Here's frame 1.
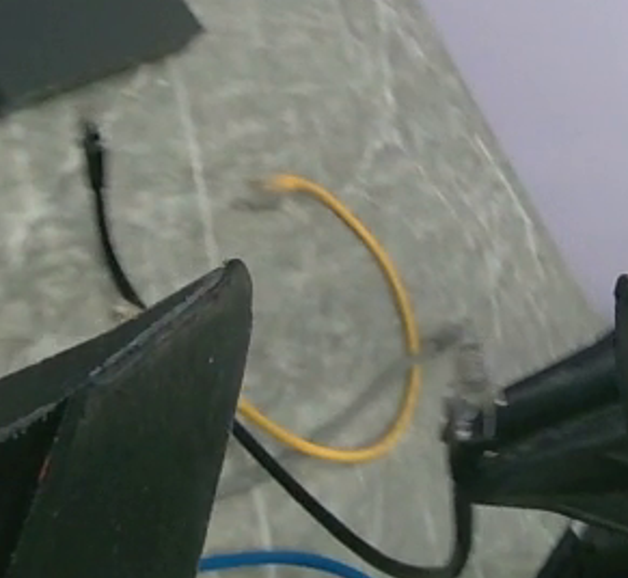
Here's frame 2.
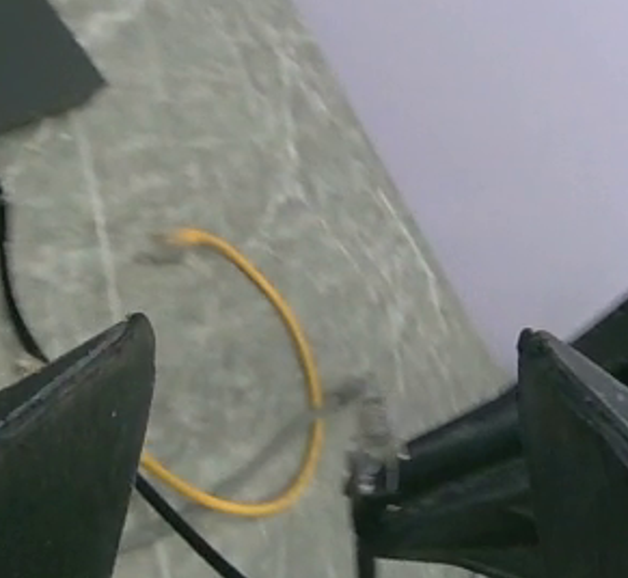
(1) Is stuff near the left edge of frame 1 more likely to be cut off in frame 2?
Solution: Yes.
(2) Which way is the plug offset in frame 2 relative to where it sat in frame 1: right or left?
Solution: Left.
